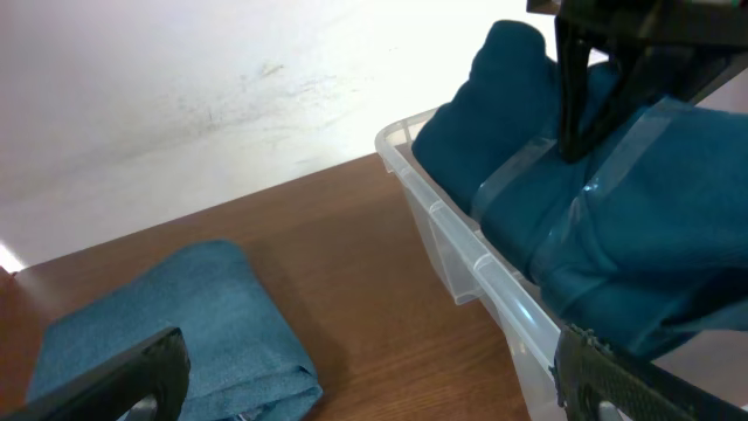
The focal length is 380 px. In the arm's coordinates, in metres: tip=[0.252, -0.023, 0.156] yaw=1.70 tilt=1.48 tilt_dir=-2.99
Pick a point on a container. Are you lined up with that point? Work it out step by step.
Container: pixel (531, 326)
Where the gripper would land if lowered vertically: below the picture
Error right in the picture ≈ 0.047 m
Error up in the picture ≈ 0.030 m
Picture right, in the arm's axes = (cos(yaw), sin(yaw)) = (cos(1.70), sin(1.70)) = (-0.129, 0.992)
Picture up, in the arm's axes = (-sin(yaw), cos(yaw)) = (-0.992, -0.129)
Move = error right · picture right + error up · picture up = 0.047 · (-0.129, 0.992) + 0.030 · (-0.992, -0.129) = (-0.036, 0.043) m
Goal = tip + move = (0.252, -0.023) + (-0.036, 0.043) = (0.216, 0.020) m
Distance to move = √((-0.036)² + 0.043²) = 0.056 m
Lined up (within 0.02 m)? 0.056 ≥ 0.02, so no
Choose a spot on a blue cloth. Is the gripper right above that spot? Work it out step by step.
Blue cloth: pixel (199, 294)
Where the gripper would land if lowered vertically: below the picture
Error right in the picture ≈ -0.190 m
Error up in the picture ≈ 0.181 m
Picture right, in the arm's axes = (cos(yaw), sin(yaw)) = (cos(1.70), sin(1.70)) = (-0.129, 0.992)
Picture up, in the arm's axes = (-sin(yaw), cos(yaw)) = (-0.992, -0.129)
Move = error right · picture right + error up · picture up = -0.190 · (-0.129, 0.992) + 0.181 · (-0.992, -0.129) = (-0.155, -0.212) m
Goal = tip + move = (0.252, -0.023) + (-0.155, -0.212) = (0.097, -0.235) m
Distance to move = √((-0.155)² + (-0.212)²) = 0.263 m
Lined up (within 0.02 m)? 0.263 ≥ 0.02, so no
